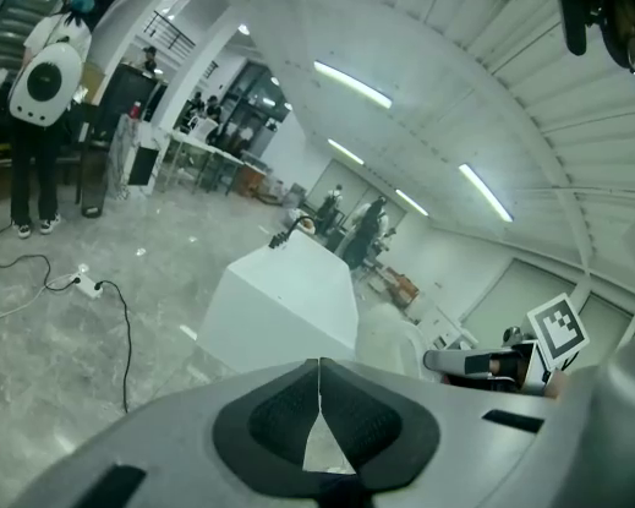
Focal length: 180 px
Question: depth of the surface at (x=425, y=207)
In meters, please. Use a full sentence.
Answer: The distance from the camera to the surface at (x=425, y=207) comes out to 5.40 m.

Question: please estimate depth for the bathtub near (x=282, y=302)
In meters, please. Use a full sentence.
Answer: The range from the camera to the bathtub near (x=282, y=302) is 0.75 m.

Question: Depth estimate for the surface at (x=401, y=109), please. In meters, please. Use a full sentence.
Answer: The distance from the camera to the surface at (x=401, y=109) is 2.36 m.

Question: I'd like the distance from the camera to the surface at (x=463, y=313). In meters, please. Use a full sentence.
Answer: The surface at (x=463, y=313) is at a depth of 3.08 m.

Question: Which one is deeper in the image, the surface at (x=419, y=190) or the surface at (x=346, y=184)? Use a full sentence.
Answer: Between the surface at (x=346, y=184) and the surface at (x=419, y=190), the greater distance from the camera belongs to the surface at (x=346, y=184).

